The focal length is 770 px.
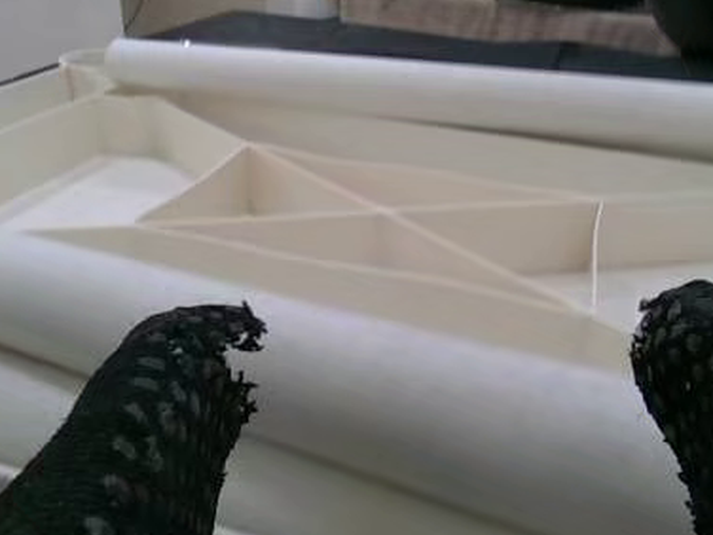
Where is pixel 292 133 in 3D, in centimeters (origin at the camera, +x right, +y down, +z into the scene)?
(-3.1, -6.6, 38.5)

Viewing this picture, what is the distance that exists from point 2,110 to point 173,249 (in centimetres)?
19.6

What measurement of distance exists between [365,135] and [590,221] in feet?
0.424

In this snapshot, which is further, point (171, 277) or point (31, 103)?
point (31, 103)

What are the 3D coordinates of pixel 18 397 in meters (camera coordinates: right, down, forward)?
(-0.074, 0.029, 0.168)

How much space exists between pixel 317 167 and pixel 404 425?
21.8cm

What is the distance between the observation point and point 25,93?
40.4cm

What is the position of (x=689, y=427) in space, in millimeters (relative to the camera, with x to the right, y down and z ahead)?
(38, 18, 86)

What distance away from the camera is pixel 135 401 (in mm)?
75

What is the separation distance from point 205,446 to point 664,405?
0.181 ft

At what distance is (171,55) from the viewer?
0.400 m

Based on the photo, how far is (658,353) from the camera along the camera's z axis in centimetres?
9.3

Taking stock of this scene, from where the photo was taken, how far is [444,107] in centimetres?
36.9

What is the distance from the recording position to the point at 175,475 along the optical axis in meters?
0.074

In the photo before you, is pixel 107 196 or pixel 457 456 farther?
pixel 107 196

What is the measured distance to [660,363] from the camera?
3.64 inches

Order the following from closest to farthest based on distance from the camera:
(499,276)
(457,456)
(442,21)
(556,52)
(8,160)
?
(457,456)
(499,276)
(8,160)
(556,52)
(442,21)

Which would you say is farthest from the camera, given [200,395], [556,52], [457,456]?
[556,52]

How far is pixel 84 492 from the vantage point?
64 mm

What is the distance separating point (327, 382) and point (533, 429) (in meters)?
0.037

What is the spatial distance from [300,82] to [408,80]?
0.054m

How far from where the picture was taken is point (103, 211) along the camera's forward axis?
0.334 meters
